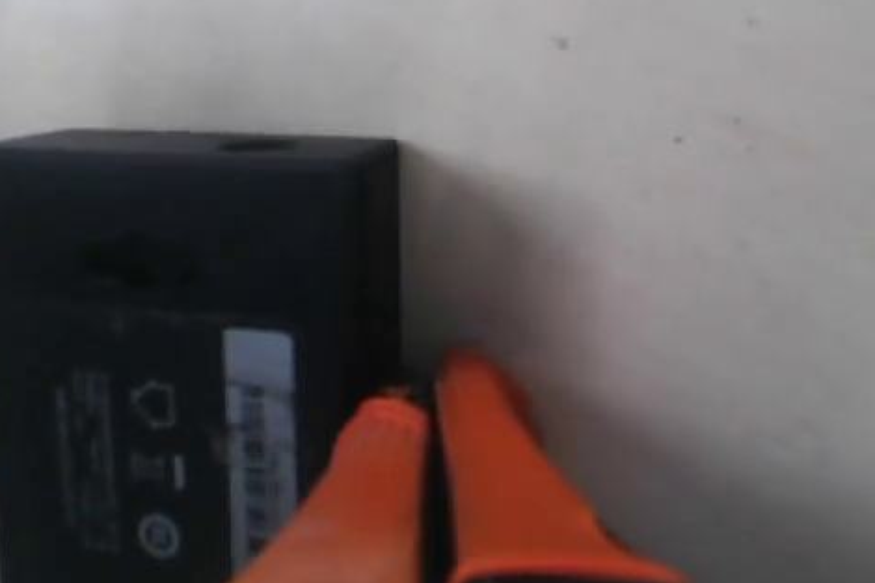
Prompt: Quick one: lateral offset from the jaws to the black network box @ <187, 293>? No need to be exact.
Response: 31 mm to the left

Prompt: Seen from my wrist camera, is the black network box @ <187, 293> above or below my line, and how far? No need to be exact.
Response: 22 mm up

